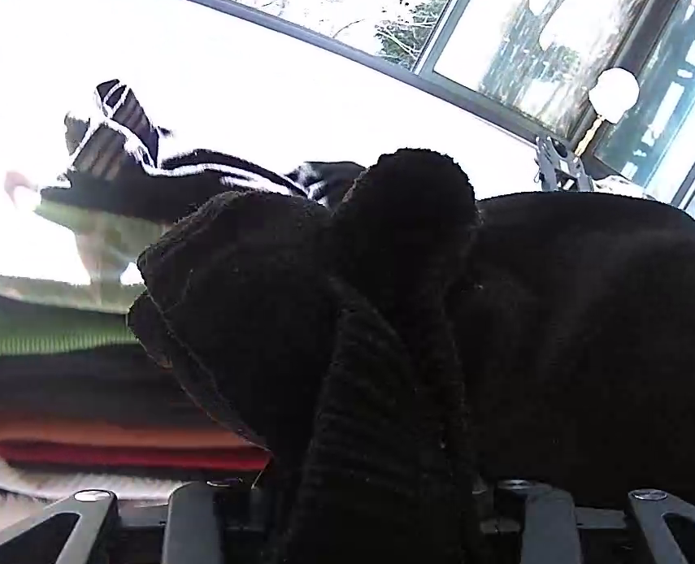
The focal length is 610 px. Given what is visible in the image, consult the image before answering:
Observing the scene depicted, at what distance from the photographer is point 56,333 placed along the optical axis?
314mm

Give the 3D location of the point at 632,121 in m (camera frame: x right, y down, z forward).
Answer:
(1.077, -0.624, 2.074)

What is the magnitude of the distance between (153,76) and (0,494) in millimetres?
1330

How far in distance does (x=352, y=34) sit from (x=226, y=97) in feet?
1.452

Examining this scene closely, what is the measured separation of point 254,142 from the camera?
65.60 inches

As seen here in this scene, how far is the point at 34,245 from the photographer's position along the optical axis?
30.9 cm

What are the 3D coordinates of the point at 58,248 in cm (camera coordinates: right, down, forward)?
(-16.2, -2.0, 31.4)

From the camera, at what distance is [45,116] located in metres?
1.400

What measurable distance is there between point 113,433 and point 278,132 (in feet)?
4.645

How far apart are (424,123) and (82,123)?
1.573m

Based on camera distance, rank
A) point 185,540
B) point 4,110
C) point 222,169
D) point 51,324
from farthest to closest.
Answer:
1. point 4,110
2. point 222,169
3. point 51,324
4. point 185,540

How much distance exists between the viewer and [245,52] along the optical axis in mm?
1521

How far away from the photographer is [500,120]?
1914 millimetres

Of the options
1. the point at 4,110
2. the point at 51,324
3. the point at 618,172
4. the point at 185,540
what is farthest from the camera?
the point at 618,172

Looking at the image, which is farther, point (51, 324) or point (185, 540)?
point (51, 324)

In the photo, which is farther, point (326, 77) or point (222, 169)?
point (326, 77)

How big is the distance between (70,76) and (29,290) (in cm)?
132.1

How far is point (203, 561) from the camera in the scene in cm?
7.4

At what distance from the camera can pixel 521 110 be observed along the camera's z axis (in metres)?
2.028

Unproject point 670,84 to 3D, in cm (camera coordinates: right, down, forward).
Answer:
(120.3, -75.9, 196.8)

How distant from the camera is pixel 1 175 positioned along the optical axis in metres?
0.344

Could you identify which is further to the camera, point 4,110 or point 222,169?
point 4,110

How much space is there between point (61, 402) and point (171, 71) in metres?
1.331
